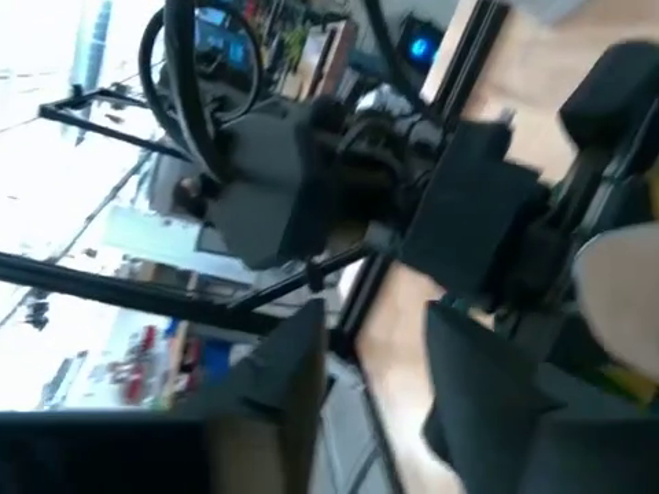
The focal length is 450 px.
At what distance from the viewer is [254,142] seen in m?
0.185

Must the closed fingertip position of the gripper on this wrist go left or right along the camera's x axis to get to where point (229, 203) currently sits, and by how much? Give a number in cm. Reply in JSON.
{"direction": "left", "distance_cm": 5.6}

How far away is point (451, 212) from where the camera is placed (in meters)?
0.149

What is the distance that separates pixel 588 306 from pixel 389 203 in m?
0.108

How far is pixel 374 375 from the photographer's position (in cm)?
71.8

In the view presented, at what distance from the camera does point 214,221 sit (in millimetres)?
201

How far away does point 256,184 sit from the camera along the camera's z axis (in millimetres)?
183

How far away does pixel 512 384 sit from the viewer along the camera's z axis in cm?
6.5

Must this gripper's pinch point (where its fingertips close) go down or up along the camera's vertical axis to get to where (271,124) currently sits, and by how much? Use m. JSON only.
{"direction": "up", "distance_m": 0.068}

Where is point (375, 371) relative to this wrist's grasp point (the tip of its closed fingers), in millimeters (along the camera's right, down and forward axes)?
(62, 182, 607)

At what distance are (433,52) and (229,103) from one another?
213.6 cm

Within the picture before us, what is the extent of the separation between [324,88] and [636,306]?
187.4cm

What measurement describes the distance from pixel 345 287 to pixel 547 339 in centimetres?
75.6

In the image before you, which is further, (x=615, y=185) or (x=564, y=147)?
(x=564, y=147)

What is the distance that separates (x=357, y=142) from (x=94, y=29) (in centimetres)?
476.2

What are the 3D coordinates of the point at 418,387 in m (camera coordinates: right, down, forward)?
(0.117, 0.186, 0.587)

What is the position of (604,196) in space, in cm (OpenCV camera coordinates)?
(11.0, -2.0, 17.4)

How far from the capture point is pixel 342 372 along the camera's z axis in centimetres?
76.2

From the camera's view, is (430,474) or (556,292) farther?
(430,474)

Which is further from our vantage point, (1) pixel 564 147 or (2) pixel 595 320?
(1) pixel 564 147

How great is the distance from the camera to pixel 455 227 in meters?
0.149

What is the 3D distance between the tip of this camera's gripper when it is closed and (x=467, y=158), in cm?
7.0

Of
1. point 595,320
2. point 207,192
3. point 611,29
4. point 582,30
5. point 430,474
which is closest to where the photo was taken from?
point 595,320

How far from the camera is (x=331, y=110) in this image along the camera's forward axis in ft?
0.790

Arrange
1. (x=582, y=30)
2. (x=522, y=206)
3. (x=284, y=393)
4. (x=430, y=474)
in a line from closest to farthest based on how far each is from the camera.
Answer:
(x=284, y=393), (x=522, y=206), (x=582, y=30), (x=430, y=474)

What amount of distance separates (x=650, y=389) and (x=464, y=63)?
22.74 inches

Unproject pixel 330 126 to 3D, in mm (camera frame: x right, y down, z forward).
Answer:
(0, -64, 236)
